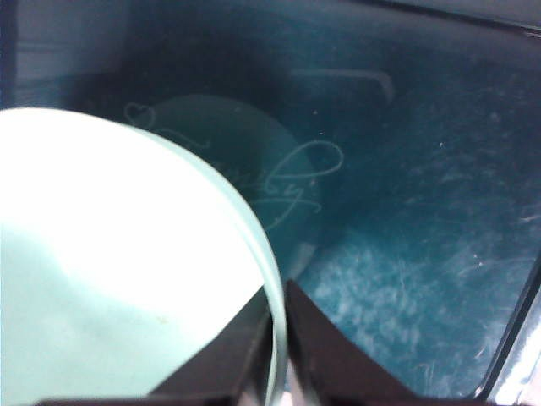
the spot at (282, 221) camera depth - 146 mm
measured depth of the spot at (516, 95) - 122 mm
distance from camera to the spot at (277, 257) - 150 mm
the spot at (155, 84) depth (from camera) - 140 mm
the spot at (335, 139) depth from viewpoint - 135 mm
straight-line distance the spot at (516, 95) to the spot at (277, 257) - 99 mm
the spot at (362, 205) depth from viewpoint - 140 mm
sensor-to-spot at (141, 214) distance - 142 mm
